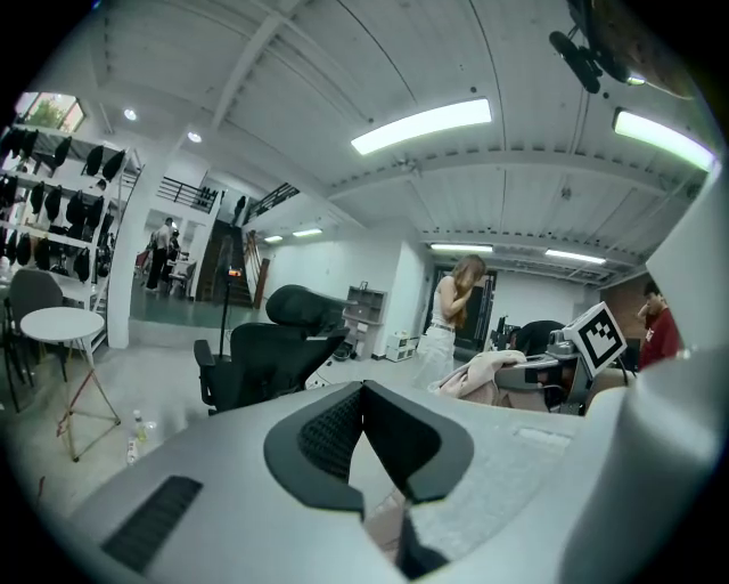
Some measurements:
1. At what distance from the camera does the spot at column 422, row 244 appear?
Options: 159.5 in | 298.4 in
159.5 in
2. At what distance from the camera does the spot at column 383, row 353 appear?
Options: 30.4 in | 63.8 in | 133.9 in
133.9 in
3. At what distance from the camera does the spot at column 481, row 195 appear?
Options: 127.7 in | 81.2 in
81.2 in
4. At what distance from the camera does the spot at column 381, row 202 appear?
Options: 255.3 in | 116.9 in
116.9 in
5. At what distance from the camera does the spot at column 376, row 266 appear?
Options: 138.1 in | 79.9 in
138.1 in
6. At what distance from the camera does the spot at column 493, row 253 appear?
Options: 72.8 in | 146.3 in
146.3 in
